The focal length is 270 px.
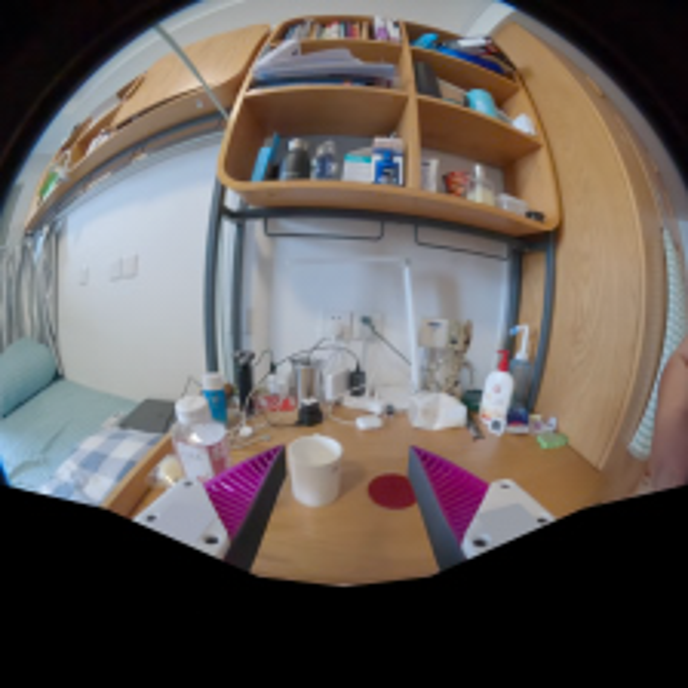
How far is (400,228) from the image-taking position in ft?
2.339

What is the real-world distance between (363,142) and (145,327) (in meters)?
0.940

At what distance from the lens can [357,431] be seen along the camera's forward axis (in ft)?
1.885

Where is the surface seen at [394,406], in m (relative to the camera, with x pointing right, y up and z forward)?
(0.121, -0.156, 0.636)

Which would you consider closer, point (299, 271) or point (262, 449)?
point (262, 449)

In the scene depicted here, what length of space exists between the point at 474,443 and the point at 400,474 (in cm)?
20.9

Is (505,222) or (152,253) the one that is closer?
(505,222)

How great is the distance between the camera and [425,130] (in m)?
0.539

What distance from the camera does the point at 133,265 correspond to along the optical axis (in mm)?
712

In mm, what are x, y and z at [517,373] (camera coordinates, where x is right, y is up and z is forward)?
(470, -83, 621)

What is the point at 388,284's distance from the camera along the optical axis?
2.436 feet

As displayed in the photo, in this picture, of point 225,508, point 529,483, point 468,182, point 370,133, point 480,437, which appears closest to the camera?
point 225,508

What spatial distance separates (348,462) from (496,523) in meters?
0.432

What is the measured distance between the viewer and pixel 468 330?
2.034ft

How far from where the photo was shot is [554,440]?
1.493ft

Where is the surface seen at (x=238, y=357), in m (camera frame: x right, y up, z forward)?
(-0.244, -0.034, 0.579)

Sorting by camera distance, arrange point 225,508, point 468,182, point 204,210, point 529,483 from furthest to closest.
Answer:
point 204,210 → point 468,182 → point 529,483 → point 225,508

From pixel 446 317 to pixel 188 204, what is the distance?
2.981ft

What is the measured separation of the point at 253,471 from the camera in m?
0.115

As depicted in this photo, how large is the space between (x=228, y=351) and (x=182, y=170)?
2.218 ft

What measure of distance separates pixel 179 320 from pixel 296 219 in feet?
1.608

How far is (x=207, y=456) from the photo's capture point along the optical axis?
235 millimetres
